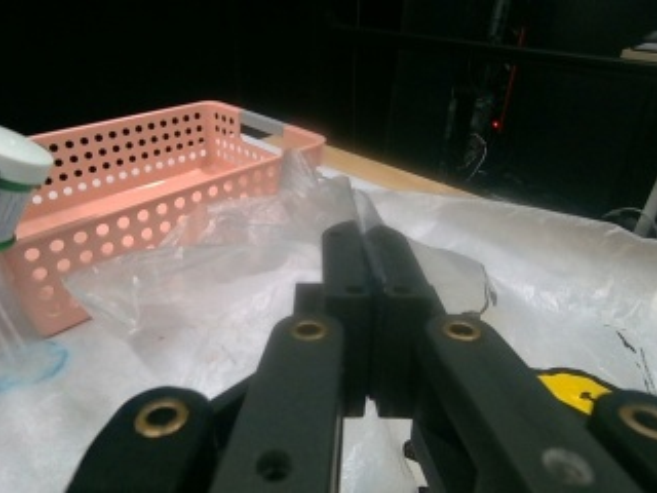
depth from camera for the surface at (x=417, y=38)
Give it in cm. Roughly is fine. It's 118 centimetres away.
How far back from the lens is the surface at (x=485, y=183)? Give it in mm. Close to 1990 millimetres.
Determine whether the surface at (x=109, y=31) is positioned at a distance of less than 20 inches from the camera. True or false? false
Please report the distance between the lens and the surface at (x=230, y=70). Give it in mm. Depth: 1290 millimetres.
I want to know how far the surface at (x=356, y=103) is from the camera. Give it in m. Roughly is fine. Roughly 1.55 metres from the viewpoint.
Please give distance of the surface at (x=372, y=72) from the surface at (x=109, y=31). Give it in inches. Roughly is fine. Close to 31 inches.
